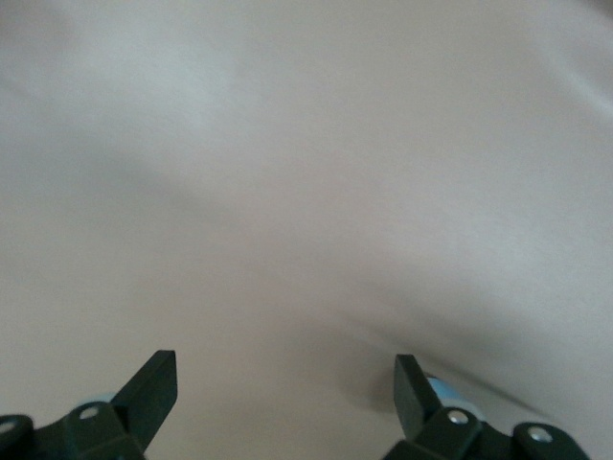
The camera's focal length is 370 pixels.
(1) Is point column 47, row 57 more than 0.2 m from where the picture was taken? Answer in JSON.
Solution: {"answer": true}
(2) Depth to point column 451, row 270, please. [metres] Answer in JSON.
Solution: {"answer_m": 0.462}
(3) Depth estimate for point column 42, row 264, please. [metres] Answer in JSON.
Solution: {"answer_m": 0.489}
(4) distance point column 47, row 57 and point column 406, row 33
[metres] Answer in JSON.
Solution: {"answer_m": 0.436}
